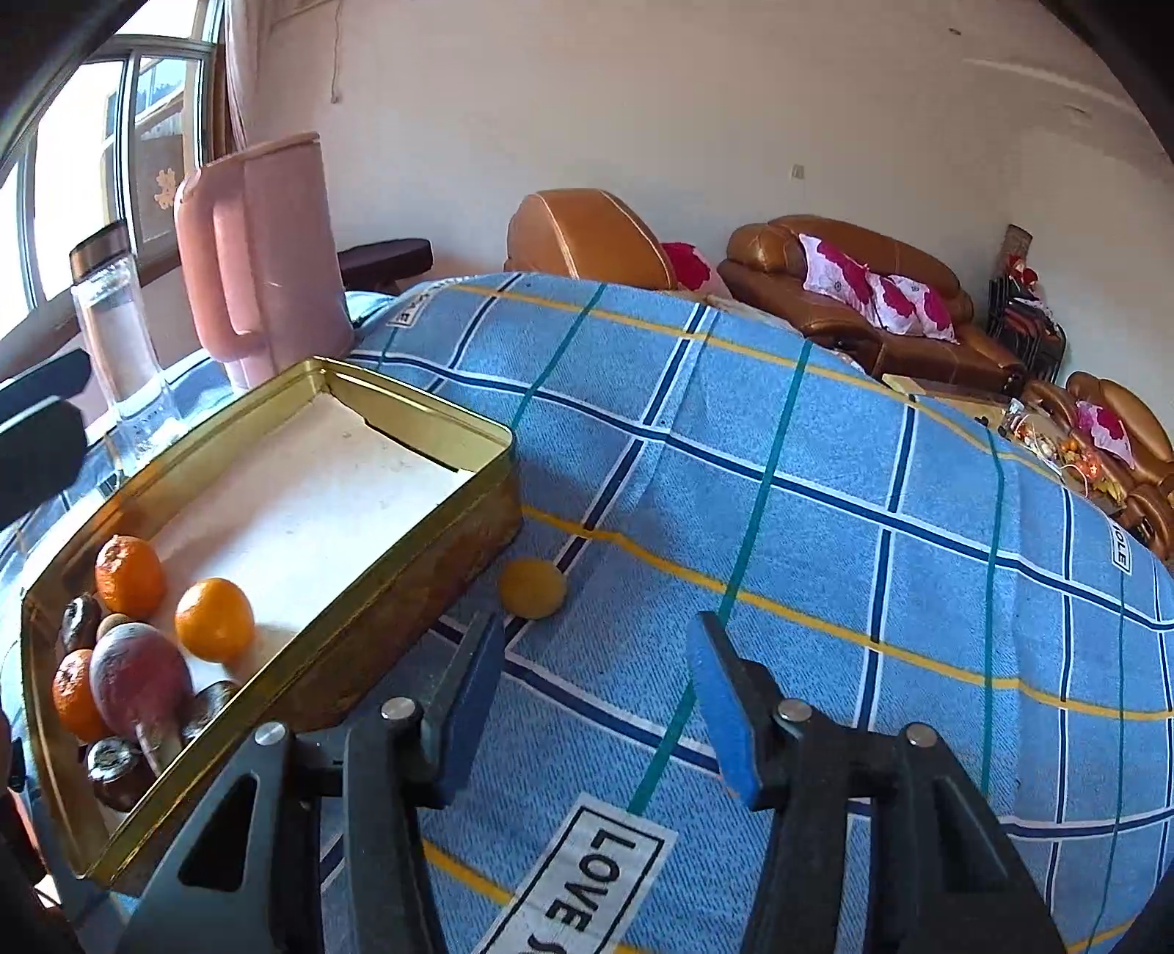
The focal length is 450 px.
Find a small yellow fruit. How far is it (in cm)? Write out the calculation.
Pixel: (533, 588)
Edge pixels: (498, 588), (567, 588)
Size in pixels = 567 - 498 = 69 px
Actual size ~ 2.9 cm
Distance = focal length * actual size / size in pixels = 450 * 2.9 / 69 = 18.9 cm
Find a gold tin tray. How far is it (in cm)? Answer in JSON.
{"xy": [412, 588], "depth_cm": 15.9}
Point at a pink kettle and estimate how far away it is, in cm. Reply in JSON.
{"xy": [257, 250], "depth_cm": 23.3}
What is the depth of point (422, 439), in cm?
24.9
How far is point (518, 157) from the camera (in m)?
1.726
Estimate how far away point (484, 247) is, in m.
2.035
